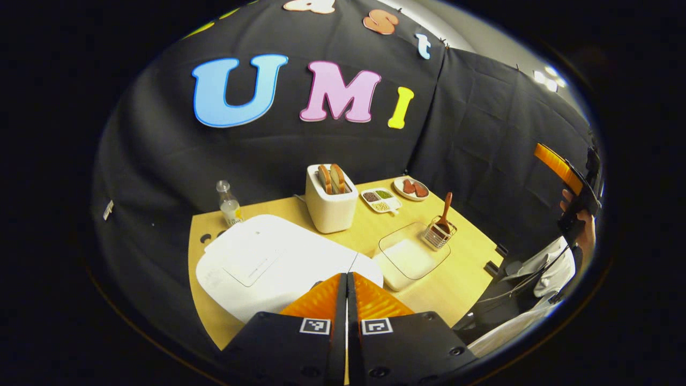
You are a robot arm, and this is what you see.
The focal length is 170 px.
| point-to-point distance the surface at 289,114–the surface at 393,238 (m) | 0.604 |
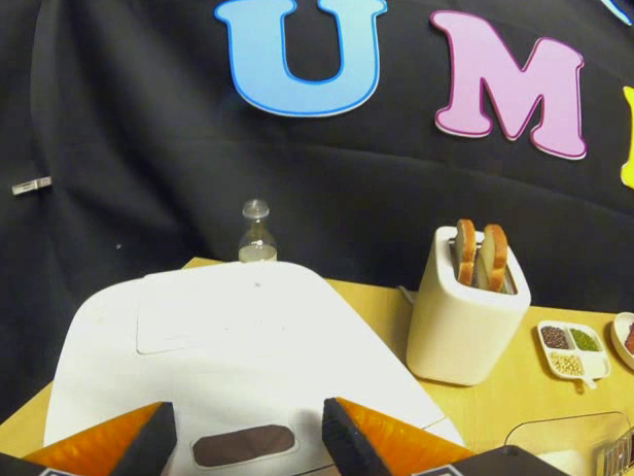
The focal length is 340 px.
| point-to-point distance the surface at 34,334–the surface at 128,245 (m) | 0.400 |
